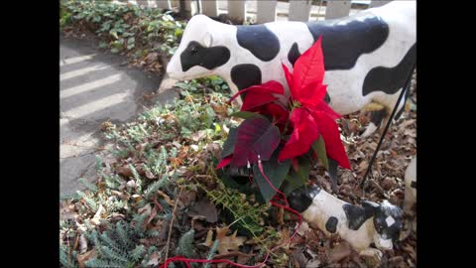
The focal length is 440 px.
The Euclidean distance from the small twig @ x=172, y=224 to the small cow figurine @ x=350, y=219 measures 37.8 centimetres.
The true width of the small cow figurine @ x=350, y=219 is 7.2 centimetres.
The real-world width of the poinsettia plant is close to 25.0 centimetres.
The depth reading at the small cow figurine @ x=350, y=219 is 92.2 centimetres.
